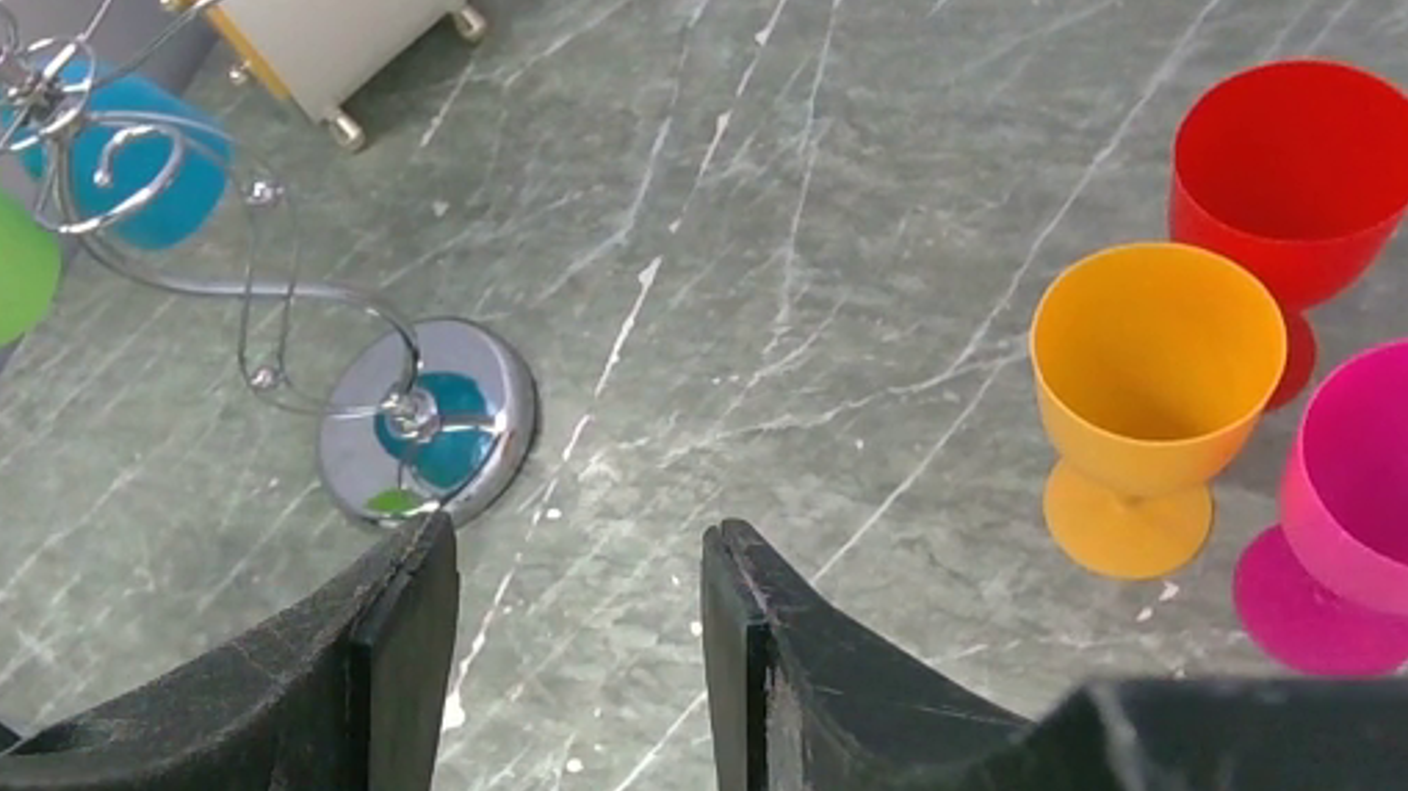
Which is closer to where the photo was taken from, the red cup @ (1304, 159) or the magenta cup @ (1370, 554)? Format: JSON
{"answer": "magenta cup"}
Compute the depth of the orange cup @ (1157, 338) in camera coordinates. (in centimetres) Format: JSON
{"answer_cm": 43.6}
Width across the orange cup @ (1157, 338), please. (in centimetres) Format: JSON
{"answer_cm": 7.6}
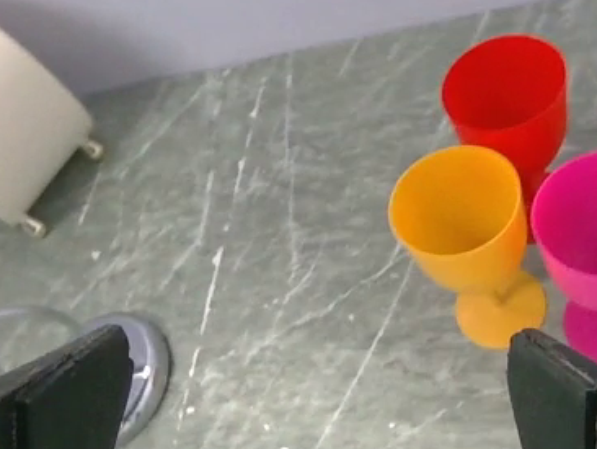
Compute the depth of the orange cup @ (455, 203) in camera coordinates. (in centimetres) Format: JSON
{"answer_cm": 45.3}
